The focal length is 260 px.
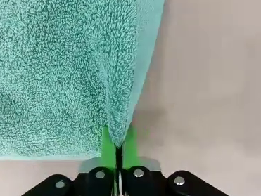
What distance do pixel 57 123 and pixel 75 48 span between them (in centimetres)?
5.0

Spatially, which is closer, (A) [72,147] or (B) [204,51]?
(B) [204,51]

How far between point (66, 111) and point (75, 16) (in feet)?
0.189

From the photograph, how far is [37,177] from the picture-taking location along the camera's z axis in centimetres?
18.1

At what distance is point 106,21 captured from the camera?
0.415 ft

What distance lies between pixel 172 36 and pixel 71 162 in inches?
4.21

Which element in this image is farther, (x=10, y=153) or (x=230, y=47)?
(x=10, y=153)

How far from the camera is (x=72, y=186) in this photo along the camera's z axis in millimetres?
102

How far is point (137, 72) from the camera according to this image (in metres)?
0.138

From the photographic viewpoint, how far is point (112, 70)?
13.6cm

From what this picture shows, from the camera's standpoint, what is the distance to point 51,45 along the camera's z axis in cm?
13.6

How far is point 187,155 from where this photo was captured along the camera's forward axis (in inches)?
6.85

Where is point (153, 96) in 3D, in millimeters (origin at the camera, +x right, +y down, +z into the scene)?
(13, -1, 153)

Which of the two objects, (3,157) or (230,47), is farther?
(3,157)

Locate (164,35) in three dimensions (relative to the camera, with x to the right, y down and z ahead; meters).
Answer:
(0.019, -0.034, 0.136)

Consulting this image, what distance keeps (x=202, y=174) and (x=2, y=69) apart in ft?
0.517

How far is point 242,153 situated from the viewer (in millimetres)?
177

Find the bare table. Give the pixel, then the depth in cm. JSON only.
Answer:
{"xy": [240, 42], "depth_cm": 13.9}

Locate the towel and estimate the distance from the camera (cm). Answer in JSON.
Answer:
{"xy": [15, 21], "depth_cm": 12.7}
